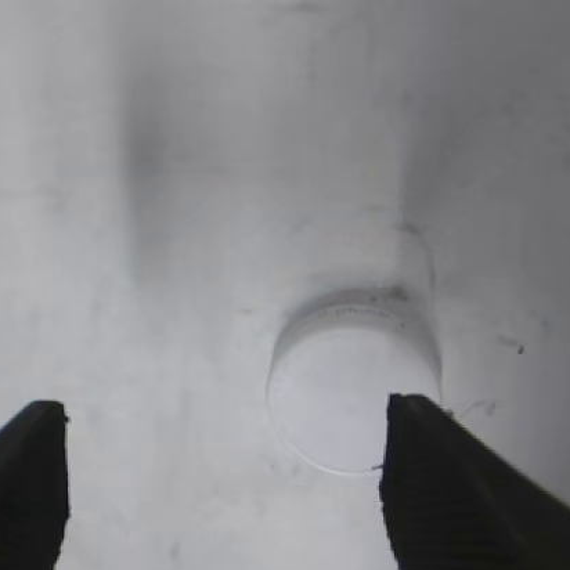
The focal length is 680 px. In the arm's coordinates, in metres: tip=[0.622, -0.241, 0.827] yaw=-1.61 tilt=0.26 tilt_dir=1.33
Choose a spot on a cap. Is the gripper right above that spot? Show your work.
Cap: pixel (353, 386)
Where the gripper would land: (266, 354)
Error right in the image ≈ 0.020 m
Error up in the image ≈ -0.005 m
Image right, in the arm's axes = (cos(yaw), sin(yaw)) = (cos(-1.61), sin(-1.61)) = (-0.039, -0.999)
Image up, in the arm's axes = (-sin(yaw), cos(yaw)) = (0.999, -0.039)
Move = error right × image right + error up × image up = 0.020 × (-0.039, -0.999) + (-0.005) × (0.999, -0.039) = (-0.006, -0.020) m
Goal = tip + move = (0.622, -0.241) + (-0.006, -0.020) = (0.616, -0.261) m
Distance to move = √((-0.006)² + (-0.020)²) = 0.021 m
Lined up (within 0.02 m)? 0.021 ≥ 0.02, so no
